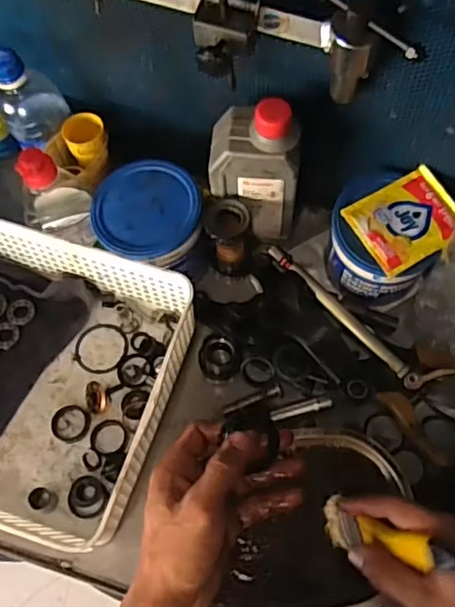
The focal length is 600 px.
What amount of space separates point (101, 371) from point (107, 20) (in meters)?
0.32

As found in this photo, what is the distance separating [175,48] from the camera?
20.75 inches

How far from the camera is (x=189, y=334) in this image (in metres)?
0.58

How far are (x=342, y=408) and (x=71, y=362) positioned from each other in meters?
0.27

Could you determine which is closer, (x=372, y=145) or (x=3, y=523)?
(x=3, y=523)

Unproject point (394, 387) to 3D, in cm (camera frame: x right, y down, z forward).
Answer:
(16.0, 8.1, 56.8)

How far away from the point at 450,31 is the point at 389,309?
0.27 m

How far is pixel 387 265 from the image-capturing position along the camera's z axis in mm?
525

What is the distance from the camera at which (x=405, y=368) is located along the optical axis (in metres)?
0.56

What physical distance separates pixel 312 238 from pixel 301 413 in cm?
19.9

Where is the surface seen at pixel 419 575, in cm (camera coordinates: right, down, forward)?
(13.3, 18.8, 40.6)

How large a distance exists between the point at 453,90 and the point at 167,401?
0.36 m

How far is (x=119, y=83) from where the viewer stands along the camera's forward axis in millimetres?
586

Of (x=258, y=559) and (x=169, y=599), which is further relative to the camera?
(x=258, y=559)

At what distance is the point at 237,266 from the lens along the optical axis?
0.63 meters

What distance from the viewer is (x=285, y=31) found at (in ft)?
1.43

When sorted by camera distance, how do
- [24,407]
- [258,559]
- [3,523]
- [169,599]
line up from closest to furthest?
1. [169,599]
2. [3,523]
3. [258,559]
4. [24,407]

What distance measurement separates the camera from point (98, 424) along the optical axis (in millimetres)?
572

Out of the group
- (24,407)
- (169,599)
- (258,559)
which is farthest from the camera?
(24,407)

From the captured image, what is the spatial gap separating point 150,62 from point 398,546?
1.493 feet

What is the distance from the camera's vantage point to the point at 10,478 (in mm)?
557

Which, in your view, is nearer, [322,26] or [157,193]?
[322,26]

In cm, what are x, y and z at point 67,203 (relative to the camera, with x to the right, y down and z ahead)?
(-15.1, -9.5, 57.6)
